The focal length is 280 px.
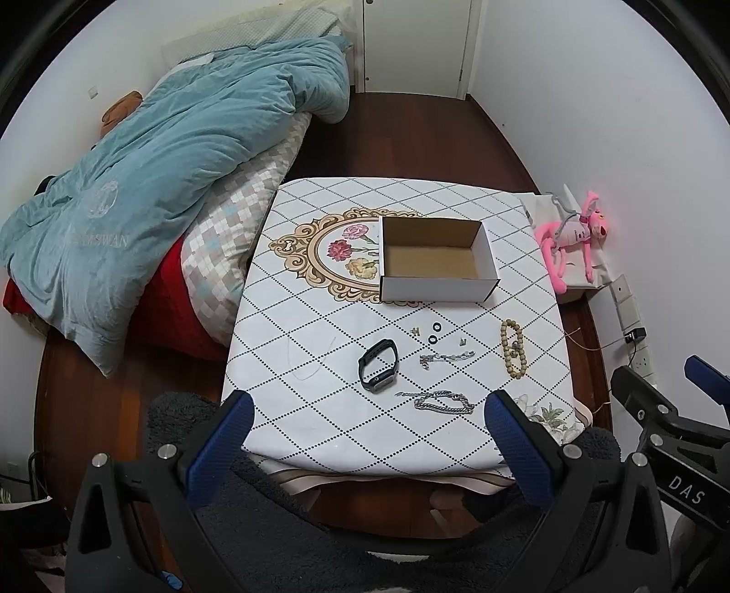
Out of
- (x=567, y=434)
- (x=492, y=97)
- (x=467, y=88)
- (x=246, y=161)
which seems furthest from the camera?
(x=467, y=88)

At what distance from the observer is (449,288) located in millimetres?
408

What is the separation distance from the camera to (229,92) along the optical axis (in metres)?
0.53

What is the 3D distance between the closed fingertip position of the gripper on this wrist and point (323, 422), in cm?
27.1

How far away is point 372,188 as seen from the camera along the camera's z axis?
574 mm

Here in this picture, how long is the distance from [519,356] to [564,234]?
0.68m

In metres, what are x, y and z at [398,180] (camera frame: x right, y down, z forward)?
(0.070, -0.294, 0.586)

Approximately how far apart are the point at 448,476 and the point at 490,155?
5.597 ft

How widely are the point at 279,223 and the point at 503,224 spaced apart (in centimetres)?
47.2

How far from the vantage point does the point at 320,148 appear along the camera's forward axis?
140.3 centimetres

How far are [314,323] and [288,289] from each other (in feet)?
0.26

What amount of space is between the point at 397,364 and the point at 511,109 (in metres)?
1.75

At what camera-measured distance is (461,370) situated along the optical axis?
1.302ft

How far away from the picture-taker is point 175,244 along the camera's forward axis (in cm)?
43.3

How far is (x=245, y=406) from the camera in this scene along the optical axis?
0.10 metres

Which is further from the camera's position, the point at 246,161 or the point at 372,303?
the point at 246,161

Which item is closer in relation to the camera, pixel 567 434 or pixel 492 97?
pixel 567 434

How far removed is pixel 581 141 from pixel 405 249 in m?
1.00

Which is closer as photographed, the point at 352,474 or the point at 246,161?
the point at 352,474

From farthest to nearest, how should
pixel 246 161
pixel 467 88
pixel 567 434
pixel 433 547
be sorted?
pixel 467 88 > pixel 246 161 > pixel 567 434 > pixel 433 547

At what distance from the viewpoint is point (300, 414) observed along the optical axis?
36.9 cm

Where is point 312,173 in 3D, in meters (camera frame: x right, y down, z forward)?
(-0.281, -0.696, 1.289)

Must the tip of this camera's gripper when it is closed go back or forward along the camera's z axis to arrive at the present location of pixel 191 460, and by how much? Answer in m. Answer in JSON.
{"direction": "back", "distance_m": 0.070}

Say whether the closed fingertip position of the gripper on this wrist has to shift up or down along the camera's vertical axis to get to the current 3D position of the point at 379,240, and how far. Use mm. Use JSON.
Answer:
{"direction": "up", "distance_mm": 140}

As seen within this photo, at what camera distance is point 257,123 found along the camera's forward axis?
50.9 centimetres

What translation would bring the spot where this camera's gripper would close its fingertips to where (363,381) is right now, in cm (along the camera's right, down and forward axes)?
(-0.6, 6.6, 26.0)

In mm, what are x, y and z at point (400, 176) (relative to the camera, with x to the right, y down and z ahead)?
(164, -664, 1278)
